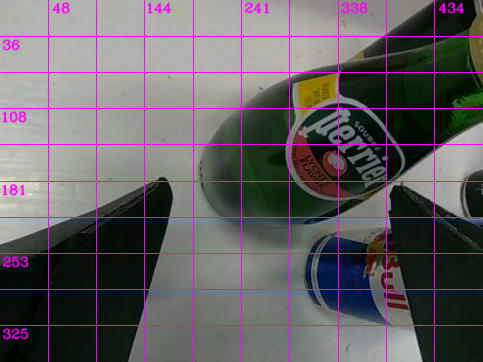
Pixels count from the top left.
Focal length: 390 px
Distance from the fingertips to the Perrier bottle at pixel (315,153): 2 cm.
